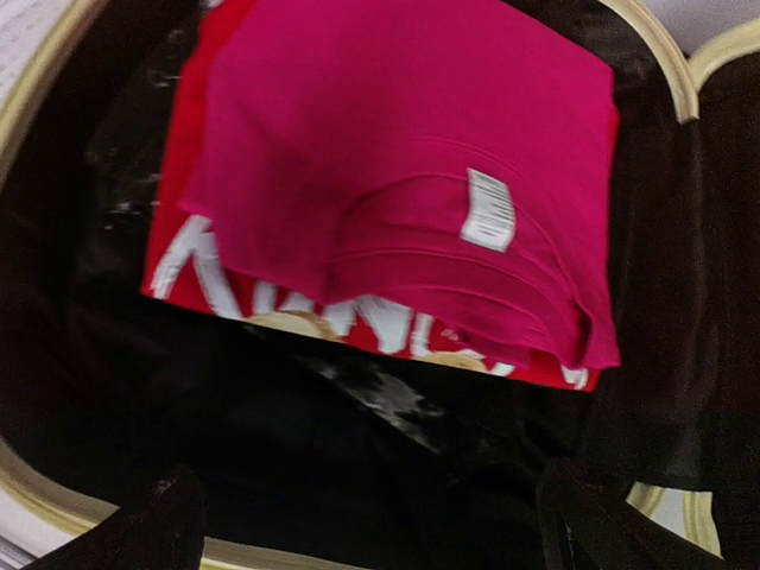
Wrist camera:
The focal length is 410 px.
find the forward offset of the folded pink shirt at (392,156) from the fingertips along the gripper's pointing direction
(Unit: centimetres) -> 13.3 centimeters.
In the wrist image, what vertical offset does the folded pink shirt at (392,156) have from the end effector's pointing axis? (Unit: centimetres) -> Up by 6.1 centimeters.
Is the folded pink shirt at (392,156) left or right of the gripper, and by how much? (Unit: centimetres) -> Right by 1.0 centimeters.
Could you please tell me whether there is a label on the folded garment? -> Yes, there is a label on it.
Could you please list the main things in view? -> Folded garment, red item with white lettering, dark surface with cream edging, dark gripper fingers
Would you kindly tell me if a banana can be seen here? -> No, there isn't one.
can u tell if the point at (168,254) is left or right of gripper -> Left.
